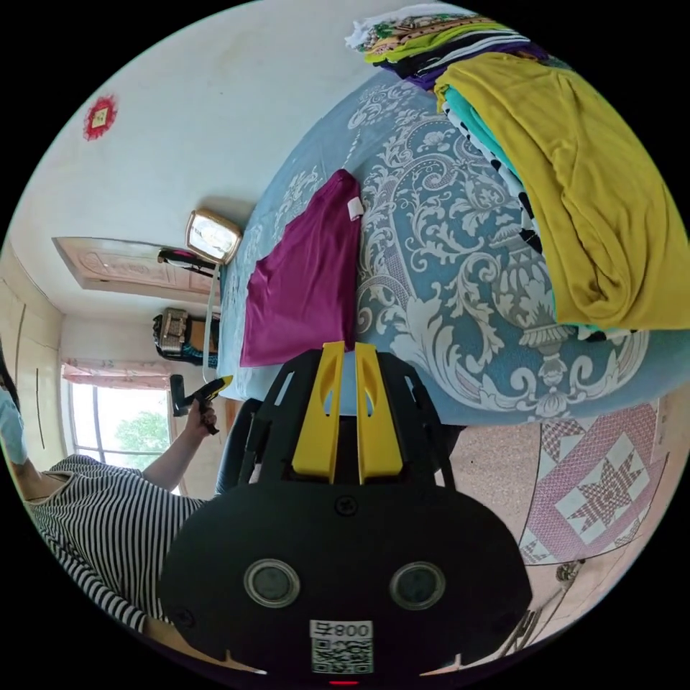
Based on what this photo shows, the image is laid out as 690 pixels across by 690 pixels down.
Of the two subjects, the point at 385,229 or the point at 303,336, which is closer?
the point at 385,229

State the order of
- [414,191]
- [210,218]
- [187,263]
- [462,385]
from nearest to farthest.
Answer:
[462,385] < [414,191] < [210,218] < [187,263]

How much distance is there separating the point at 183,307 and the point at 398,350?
4349 millimetres

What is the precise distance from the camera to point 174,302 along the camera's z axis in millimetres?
2810

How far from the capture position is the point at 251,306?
2.907 feet

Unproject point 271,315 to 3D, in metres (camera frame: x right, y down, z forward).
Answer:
(-0.287, -0.140, 0.713)

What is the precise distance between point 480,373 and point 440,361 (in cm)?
5.5

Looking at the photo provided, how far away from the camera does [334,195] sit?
17.33 inches

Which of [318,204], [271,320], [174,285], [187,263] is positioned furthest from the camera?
[174,285]

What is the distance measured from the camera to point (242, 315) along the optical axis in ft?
3.769

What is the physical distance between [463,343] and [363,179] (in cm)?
48.4

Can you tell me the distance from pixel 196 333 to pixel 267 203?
134.02 inches

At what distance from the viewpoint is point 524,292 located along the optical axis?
0.579 feet

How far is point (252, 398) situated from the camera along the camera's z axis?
869 mm

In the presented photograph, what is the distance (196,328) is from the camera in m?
3.340

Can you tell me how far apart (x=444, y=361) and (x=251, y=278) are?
3.445 feet

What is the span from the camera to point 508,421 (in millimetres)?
211

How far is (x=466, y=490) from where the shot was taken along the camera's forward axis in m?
0.816

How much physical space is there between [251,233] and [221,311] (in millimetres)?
879

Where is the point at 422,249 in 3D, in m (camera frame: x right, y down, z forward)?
(0.120, -0.164, 0.285)

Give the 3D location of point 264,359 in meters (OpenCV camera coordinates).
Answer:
(-0.314, 0.027, 0.720)

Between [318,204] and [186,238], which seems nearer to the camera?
[318,204]

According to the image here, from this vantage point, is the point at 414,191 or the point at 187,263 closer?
the point at 414,191
